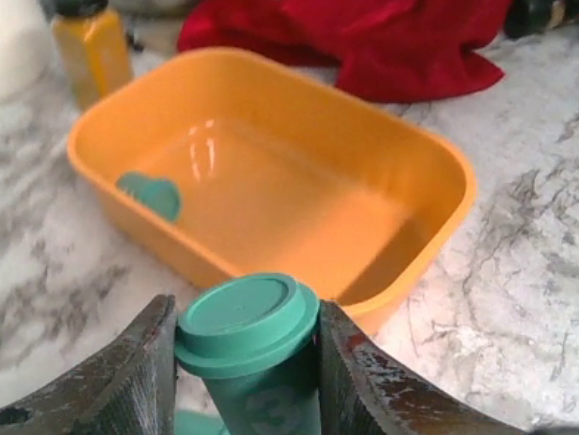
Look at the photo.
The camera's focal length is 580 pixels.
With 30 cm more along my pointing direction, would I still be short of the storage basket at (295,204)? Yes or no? No.
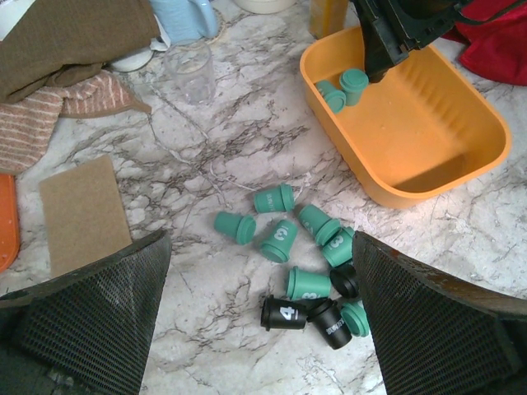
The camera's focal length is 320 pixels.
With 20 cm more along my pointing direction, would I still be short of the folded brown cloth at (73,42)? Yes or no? Yes.
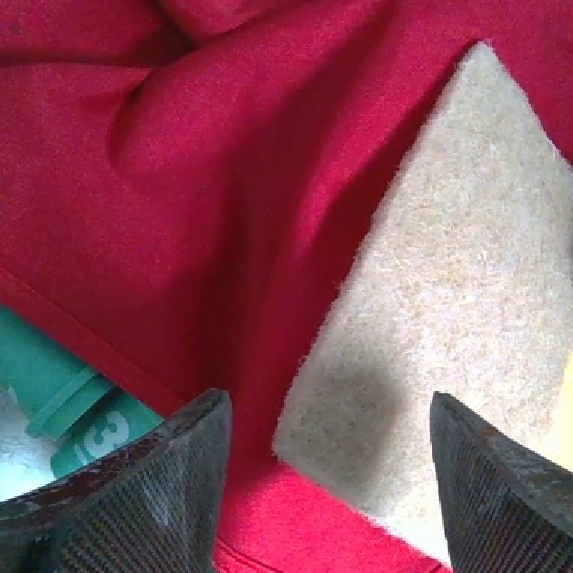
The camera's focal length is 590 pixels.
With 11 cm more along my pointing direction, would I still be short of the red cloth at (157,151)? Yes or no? No.
